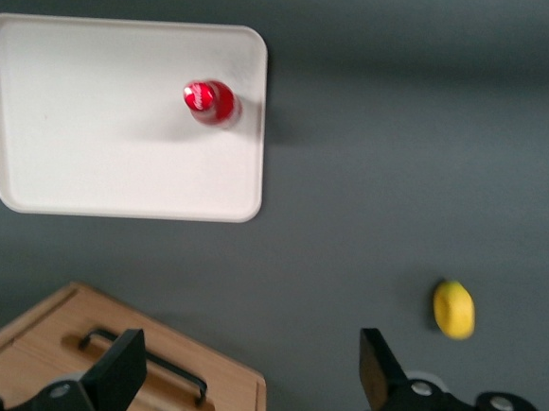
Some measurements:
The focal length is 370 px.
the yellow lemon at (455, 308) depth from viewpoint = 21in
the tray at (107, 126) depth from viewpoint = 20in
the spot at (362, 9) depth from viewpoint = 19in
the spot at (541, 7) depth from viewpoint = 20in
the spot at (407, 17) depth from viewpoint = 20in
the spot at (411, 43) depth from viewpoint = 20in
